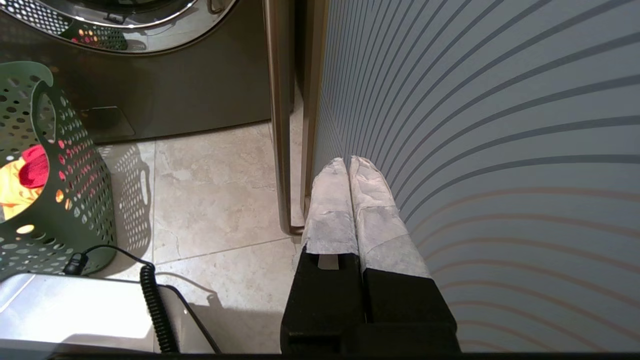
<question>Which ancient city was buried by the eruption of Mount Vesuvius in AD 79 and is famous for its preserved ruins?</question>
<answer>The city was Pompeii.</answer>
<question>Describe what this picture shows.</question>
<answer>A gripper with pale-wrapped fingers points down beside a panel with curved stripes, with a tiled floor, a green perforated basket holding red and yellow cloth, and a front-loading machine nearby.</answer>
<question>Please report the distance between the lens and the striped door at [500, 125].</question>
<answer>0.173 metres</answer>
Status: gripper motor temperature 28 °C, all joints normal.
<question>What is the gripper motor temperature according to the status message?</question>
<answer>28 °C</answer>
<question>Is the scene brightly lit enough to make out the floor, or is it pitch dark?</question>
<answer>Lit well enough</answer>
